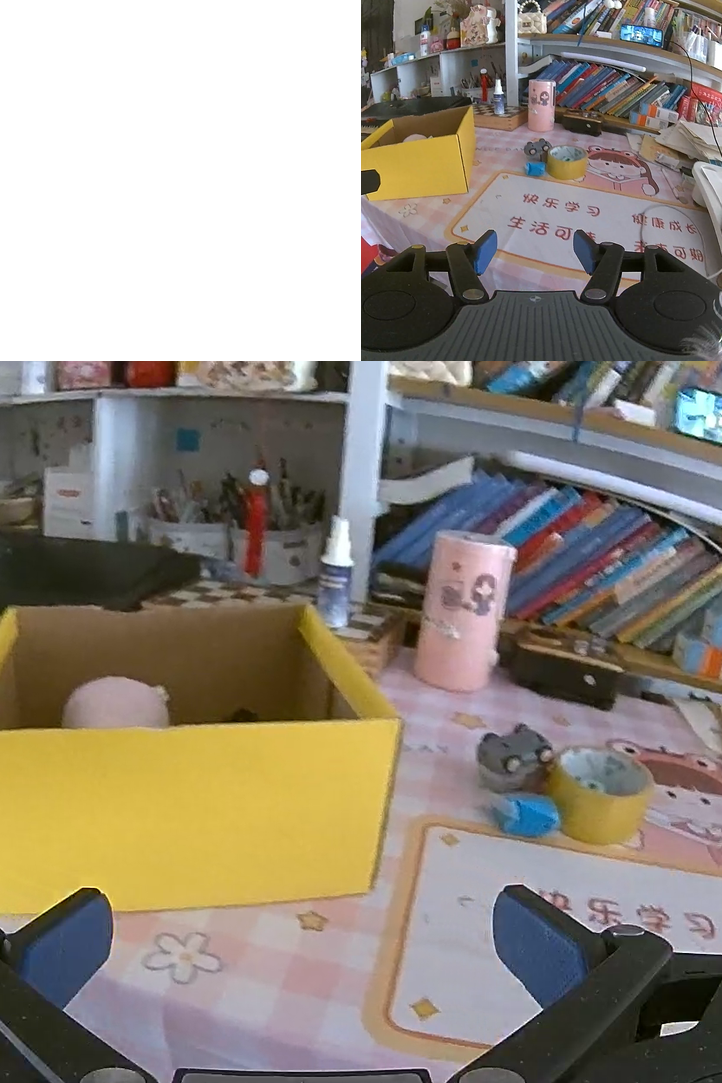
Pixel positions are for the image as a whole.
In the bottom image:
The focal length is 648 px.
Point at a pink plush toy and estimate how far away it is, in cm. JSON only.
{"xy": [117, 705], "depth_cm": 43.0}
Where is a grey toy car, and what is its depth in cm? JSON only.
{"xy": [512, 753], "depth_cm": 48.1}
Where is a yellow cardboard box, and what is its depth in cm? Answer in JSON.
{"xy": [164, 809], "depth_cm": 32.0}
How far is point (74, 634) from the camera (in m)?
0.48
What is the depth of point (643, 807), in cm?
44.7
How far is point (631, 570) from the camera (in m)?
0.76
